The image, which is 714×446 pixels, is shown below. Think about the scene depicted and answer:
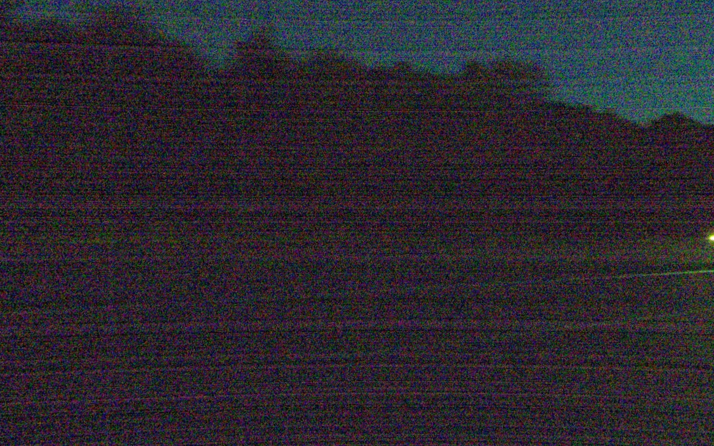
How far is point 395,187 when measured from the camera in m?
36.8

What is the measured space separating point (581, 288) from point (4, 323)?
9.54 meters

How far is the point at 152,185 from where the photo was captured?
111 ft

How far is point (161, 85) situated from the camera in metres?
32.2

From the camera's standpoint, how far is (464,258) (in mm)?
13245

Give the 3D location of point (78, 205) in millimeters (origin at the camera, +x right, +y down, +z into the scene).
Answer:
(-14784, -906, 30264)

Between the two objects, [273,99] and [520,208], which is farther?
[520,208]

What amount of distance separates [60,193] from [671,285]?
30.4 metres

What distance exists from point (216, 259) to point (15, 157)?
24.2m

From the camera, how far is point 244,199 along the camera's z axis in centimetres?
3267

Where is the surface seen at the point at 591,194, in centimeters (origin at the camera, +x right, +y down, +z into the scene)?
(2281, -262, 4928)

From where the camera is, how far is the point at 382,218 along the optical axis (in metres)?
37.7

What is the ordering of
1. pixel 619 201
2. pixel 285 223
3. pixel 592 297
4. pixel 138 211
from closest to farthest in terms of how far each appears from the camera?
pixel 592 297, pixel 138 211, pixel 285 223, pixel 619 201

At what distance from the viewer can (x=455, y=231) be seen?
4066 centimetres

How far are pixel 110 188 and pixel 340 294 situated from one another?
82.5 ft

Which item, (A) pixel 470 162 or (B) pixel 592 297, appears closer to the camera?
(B) pixel 592 297

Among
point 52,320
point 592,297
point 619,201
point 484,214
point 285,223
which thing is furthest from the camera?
point 619,201

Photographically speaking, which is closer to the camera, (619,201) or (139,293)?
(139,293)

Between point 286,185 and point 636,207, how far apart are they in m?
40.6

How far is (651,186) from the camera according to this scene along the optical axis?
53175 mm

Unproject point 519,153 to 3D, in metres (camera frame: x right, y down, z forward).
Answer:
(13.87, -5.70, 44.01)

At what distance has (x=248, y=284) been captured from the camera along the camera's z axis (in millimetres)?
10787

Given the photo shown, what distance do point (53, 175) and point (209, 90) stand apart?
1397 centimetres
